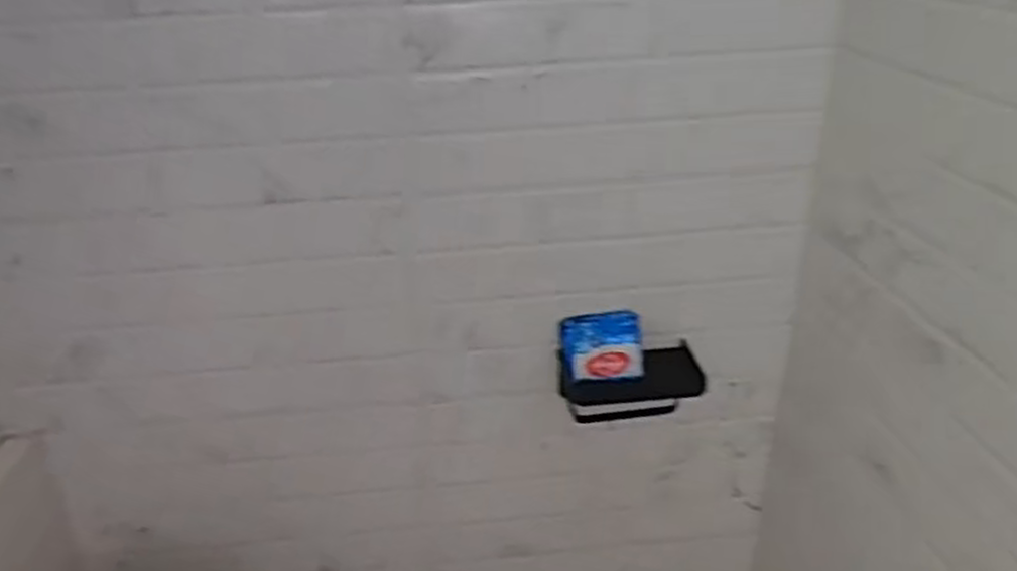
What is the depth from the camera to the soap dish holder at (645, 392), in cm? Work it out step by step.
Edges: (560, 395), (704, 372)
Actual size across the line of sight ≈ 19.3 cm
Apparent size = √((704 - 560)² + (395 - 372)²) = 146 px
Focal length ≈ 790 px
Depth = focal length · actual size / apparent size = 790 · 19.3 / 146 = 104.4 cm
